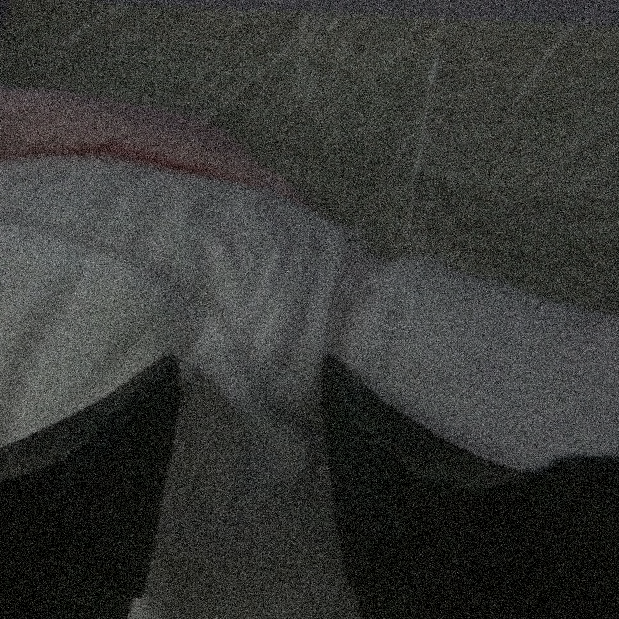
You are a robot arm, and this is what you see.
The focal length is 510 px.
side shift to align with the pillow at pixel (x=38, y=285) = left: 7.5 centimetres
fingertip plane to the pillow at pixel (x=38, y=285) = 3.6 centimetres
